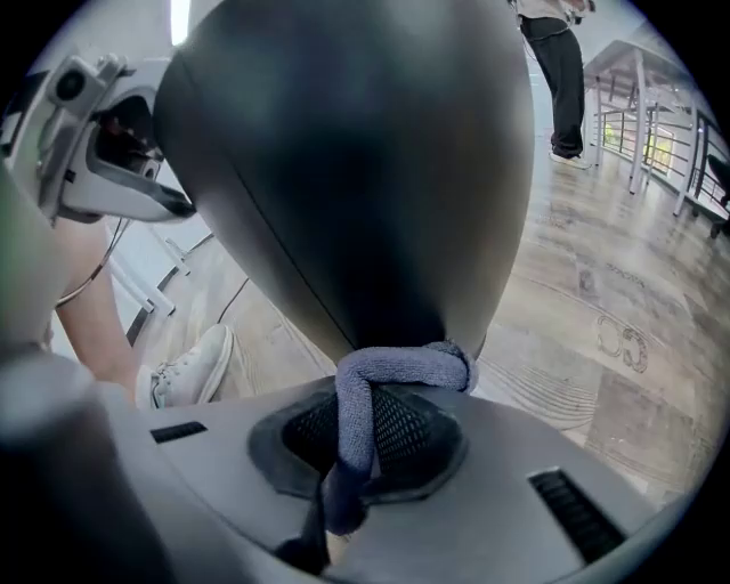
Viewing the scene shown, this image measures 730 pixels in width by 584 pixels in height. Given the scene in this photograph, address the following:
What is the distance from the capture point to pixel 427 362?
0.086 m

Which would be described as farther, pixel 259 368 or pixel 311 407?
pixel 259 368

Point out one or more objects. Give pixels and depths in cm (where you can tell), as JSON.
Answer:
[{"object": "grey-blue cloth", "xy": [362, 378], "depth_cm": 8.4}, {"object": "round black trash bin", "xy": [355, 170]}]

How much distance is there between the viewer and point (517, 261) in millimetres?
233

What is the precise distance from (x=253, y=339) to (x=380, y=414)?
31.1 centimetres

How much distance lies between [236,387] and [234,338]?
127 millimetres

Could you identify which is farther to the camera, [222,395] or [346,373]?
[222,395]

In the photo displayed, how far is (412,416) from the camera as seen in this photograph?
0.064 meters

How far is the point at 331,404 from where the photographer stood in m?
0.077

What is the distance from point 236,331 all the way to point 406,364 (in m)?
0.398

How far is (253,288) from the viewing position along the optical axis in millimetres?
443

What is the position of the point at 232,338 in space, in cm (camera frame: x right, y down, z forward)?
(-28.4, 10.6, 31.2)

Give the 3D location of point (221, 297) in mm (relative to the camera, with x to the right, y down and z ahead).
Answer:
(-481, 27, 489)

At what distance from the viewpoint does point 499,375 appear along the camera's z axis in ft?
0.467

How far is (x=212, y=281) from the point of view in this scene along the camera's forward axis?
0.653m

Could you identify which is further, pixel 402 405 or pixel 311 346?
pixel 311 346

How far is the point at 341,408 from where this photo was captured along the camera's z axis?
0.079 metres

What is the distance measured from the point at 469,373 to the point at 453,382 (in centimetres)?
1.4
